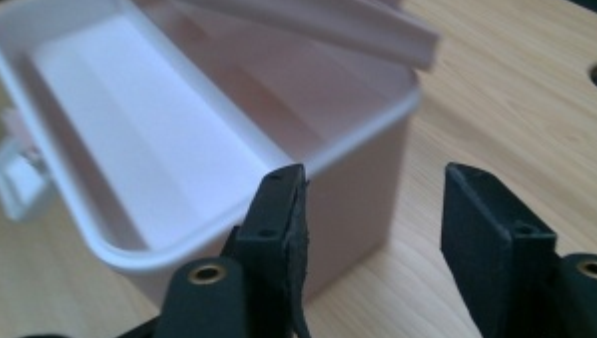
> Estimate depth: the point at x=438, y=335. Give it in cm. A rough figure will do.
25
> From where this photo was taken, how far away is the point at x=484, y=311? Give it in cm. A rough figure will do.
8
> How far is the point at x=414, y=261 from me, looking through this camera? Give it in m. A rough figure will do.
0.28
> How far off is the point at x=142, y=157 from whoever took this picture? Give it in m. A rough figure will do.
0.22
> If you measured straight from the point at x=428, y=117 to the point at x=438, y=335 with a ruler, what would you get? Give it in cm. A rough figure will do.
18
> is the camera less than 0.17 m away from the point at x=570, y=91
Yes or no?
No.
